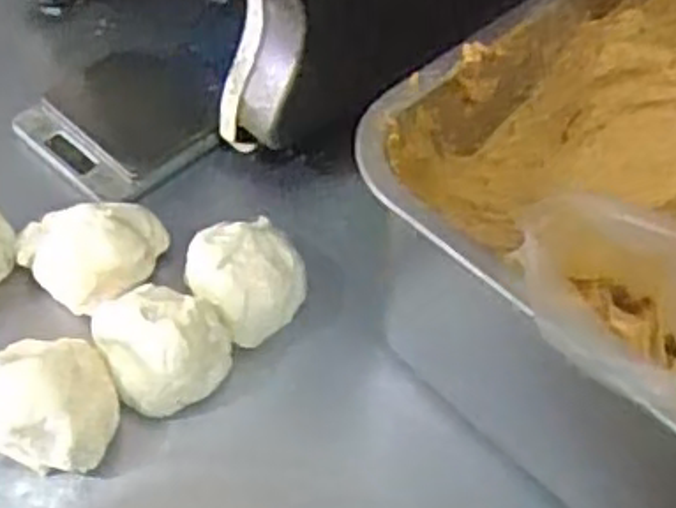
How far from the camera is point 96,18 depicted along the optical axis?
73.7 centimetres

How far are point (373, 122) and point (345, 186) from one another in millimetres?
171

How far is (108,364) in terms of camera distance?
0.528 meters

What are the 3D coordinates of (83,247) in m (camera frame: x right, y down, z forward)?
(-0.143, -0.003, 0.552)

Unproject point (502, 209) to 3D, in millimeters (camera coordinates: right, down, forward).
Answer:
(85, -23, 540)

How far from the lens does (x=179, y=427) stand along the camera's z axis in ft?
1.741

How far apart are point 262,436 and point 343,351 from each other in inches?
2.64

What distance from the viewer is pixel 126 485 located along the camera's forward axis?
513 mm

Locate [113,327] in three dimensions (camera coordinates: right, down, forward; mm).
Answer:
(-120, 39, 525)

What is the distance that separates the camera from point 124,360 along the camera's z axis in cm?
52.2

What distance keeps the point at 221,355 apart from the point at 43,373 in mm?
99

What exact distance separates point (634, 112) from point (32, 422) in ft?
1.159

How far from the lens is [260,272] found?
1.792 feet

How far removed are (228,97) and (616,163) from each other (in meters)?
0.230

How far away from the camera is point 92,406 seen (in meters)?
0.495

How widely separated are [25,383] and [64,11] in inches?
13.93

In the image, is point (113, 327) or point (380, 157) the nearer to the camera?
point (380, 157)

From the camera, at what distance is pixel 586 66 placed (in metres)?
0.552

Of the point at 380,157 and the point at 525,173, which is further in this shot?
the point at 525,173

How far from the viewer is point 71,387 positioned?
491mm
